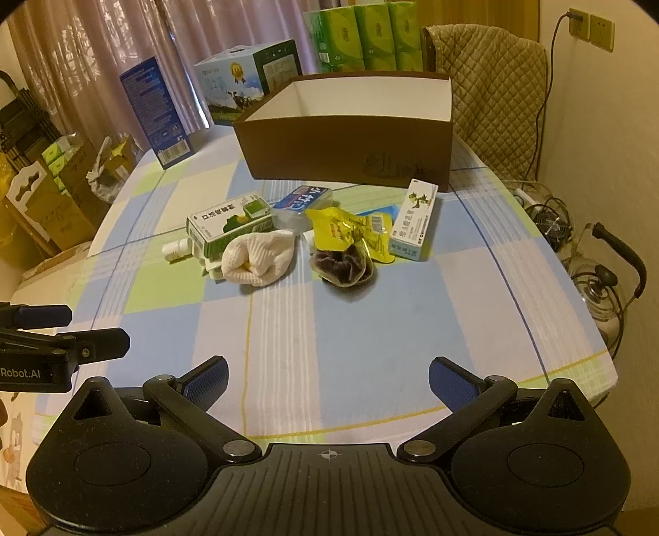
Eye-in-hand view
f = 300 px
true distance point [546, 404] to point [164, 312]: 41.8 cm
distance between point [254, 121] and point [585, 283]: 65.2 cm
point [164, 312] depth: 37.4 cm
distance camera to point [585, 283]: 43.8 cm
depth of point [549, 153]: 75.1 cm
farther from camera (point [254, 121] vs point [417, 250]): point [254, 121]
